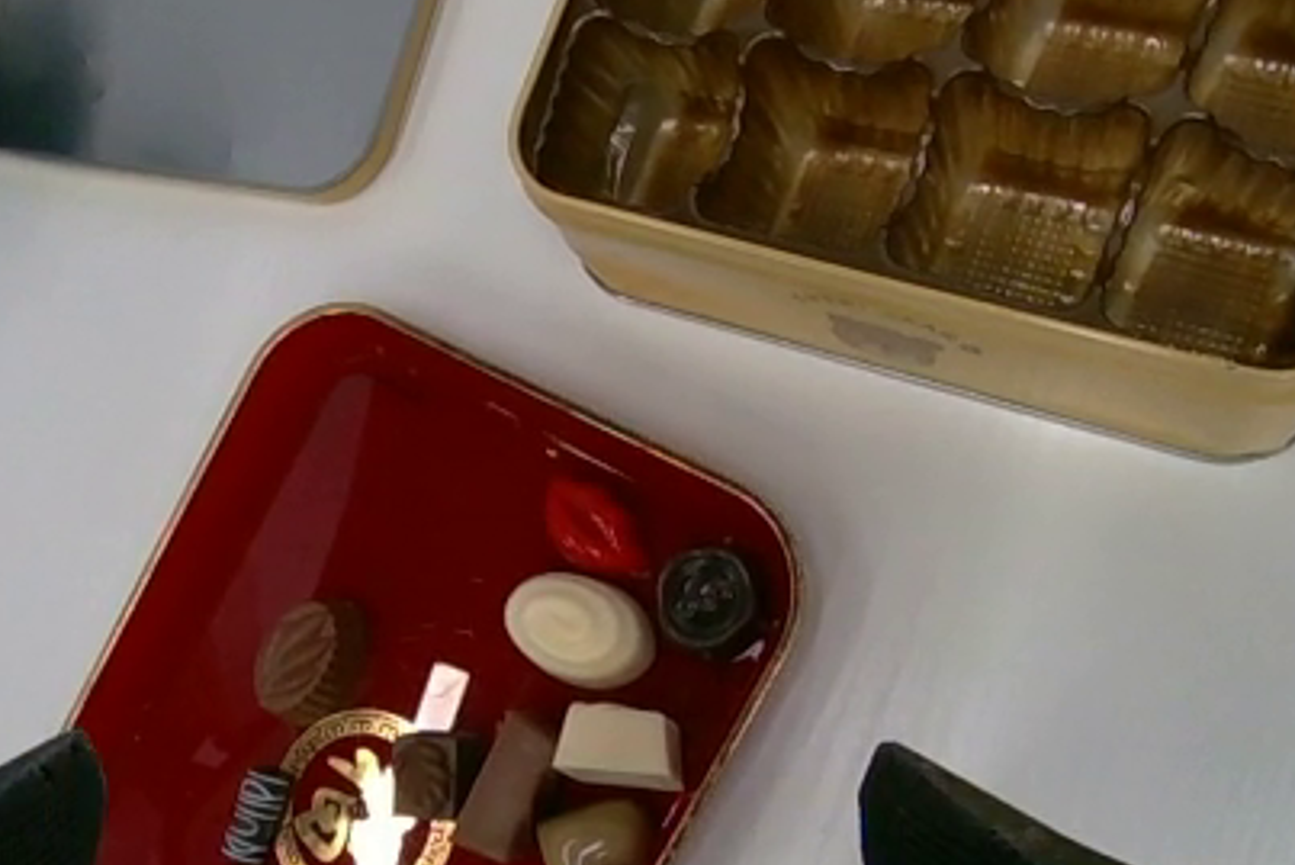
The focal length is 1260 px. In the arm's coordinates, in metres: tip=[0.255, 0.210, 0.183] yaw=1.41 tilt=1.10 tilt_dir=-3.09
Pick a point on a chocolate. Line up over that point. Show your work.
Chocolate: at (705, 590)
Where the gripper would land: (753, 819)
Gap right in the picture ≈ -0.007 m
Gap up in the picture ≈ 0.053 m
Picture right, in the arm's axes = (cos(yaw), sin(yaw)) = (cos(1.41), sin(1.41)) = (0.160, 0.987)
Picture up, in the arm's axes = (-sin(yaw), cos(yaw)) = (-0.987, 0.160)
Move = gap right × picture right + gap up × picture up = -0.007 × (0.160, 0.987) + 0.053 × (-0.987, 0.160) = (-0.053, 0.002) m
New position = tip + move = (0.255, 0.210) + (-0.053, 0.002) = (0.202, 0.212) m
Distance to move = √((-0.053)² + 0.002²) = 0.053 m
Lined up before the move (within 0.02 m)? 0.053 ≥ 0.02, so no
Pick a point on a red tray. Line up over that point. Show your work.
Red tray: at (377, 471)
Where the gripper would land: (753, 819)
Gap right in the picture ≈ -0.100 m
Gap up in the picture ≈ 0.095 m
Picture right, in the arm's axes = (cos(yaw), sin(yaw)) = (cos(1.41), sin(1.41)) = (0.160, 0.987)
Picture up, in the arm's axes = (-sin(yaw), cos(yaw)) = (-0.987, 0.160)
Move = gap right × picture right + gap up × picture up = -0.100 × (0.160, 0.987) + 0.095 × (-0.987, 0.160) = (-0.110, -0.084) m
New position = tip + move = (0.255, 0.210) + (-0.110, -0.084) = (0.145, 0.126) m
Distance to move = √((-0.110)² + (-0.084)²) = 0.138 m
Lined up before the move (within 0.02 m)? 0.138 ≥ 0.02, so no
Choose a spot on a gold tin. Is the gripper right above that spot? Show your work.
Gold tin: at (1090, 139)
Where the gripper would land: (753, 819)
Gap right in the picture ≈ 0.083 m
Gap up in the picture ≈ 0.139 m
Picture right, in the arm's axes = (cos(yaw), sin(yaw)) = (cos(1.41), sin(1.41)) = (0.160, 0.987)
Picture up, in the arm's axes = (-sin(yaw), cos(yaw)) = (-0.987, 0.160)
Move = gap right × picture right + gap up × picture up = 0.083 × (0.160, 0.987) + 0.139 × (-0.987, 0.160) = (-0.124, 0.104) m
New position = tip + move = (0.255, 0.210) + (-0.124, 0.104) = (0.131, 0.314) m
Distance to move = √((-0.124)² + 0.104²) = 0.162 m
Lined up (within 0.02 m)? 0.162 ≥ 0.02, so no
